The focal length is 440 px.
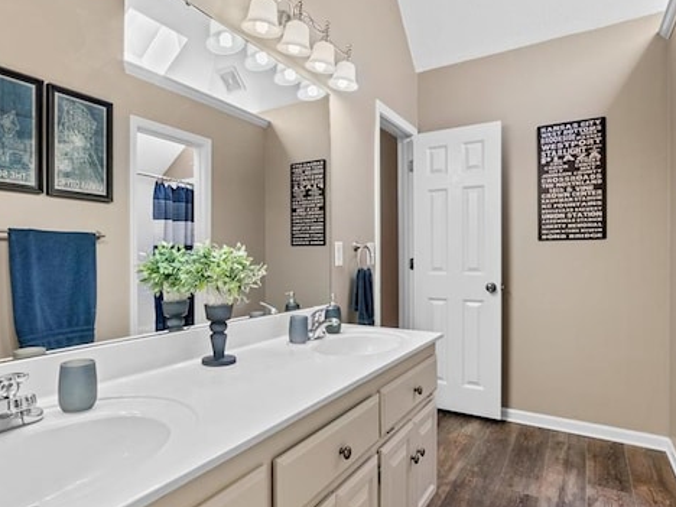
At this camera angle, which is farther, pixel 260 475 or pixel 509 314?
pixel 509 314

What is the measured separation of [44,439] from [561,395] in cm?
303

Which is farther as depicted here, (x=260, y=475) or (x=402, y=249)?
(x=402, y=249)

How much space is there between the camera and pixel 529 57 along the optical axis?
3.14 metres

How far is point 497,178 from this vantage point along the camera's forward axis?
3052 millimetres

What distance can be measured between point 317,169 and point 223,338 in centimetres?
103

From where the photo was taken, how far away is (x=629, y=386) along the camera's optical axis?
2804 mm

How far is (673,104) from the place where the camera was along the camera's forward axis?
2.55 metres

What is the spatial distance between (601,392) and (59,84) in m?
3.25

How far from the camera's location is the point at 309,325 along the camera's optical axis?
1.91 meters

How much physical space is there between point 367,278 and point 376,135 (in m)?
0.94

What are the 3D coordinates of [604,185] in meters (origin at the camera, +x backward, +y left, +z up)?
(-2.87, -1.66, 0.42)

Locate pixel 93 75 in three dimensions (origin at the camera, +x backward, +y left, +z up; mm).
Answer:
(-1215, 681, 492)

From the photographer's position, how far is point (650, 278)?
9.03 ft

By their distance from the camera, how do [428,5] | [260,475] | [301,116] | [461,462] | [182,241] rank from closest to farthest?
[260,475] < [182,241] < [301,116] < [461,462] < [428,5]

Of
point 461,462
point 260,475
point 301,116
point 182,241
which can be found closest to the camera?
point 260,475

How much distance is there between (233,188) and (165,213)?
1.17 ft

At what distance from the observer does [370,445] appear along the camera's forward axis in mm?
1374

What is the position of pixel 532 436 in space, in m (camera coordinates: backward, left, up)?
(-2.88, -1.24, -1.18)

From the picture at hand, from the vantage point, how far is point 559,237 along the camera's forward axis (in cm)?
300

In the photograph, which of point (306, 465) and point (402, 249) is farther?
point (402, 249)

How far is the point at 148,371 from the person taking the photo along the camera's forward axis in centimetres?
132

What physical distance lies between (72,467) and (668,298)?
10.1 ft
